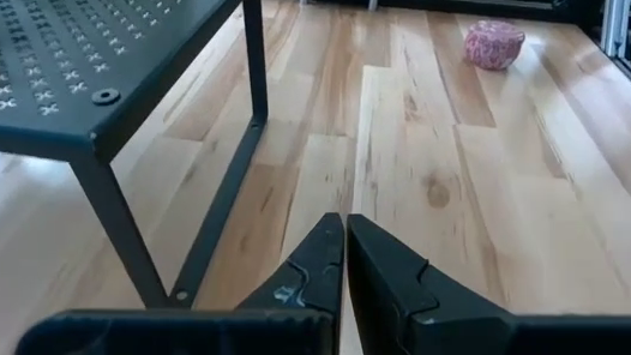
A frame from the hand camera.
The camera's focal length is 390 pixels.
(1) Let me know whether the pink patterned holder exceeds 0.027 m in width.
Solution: yep
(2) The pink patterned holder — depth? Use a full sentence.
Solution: The depth of the pink patterned holder is 0.444 m.
